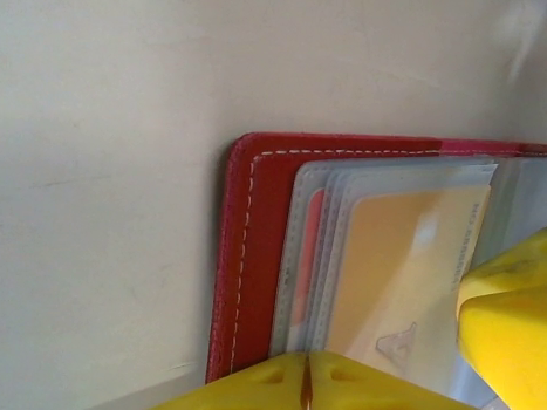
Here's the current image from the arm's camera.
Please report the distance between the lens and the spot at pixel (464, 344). 0.110 meters
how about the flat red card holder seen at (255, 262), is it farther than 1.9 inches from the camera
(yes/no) yes
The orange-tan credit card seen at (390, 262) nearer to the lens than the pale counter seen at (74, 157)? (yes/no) no
